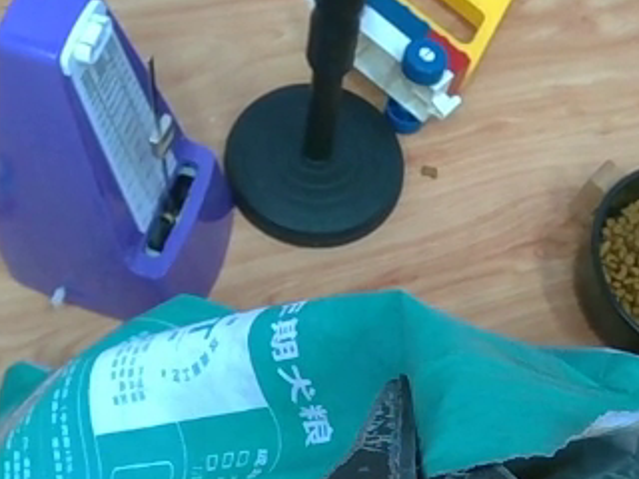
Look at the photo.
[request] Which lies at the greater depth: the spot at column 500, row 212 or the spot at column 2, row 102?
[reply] The spot at column 500, row 212.
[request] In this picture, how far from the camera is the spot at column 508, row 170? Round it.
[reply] Approximately 0.56 m.
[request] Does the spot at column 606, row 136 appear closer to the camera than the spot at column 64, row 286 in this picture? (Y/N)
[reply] N
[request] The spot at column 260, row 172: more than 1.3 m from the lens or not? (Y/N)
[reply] N
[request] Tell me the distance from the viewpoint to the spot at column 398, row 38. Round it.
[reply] I'd estimate 0.53 m.
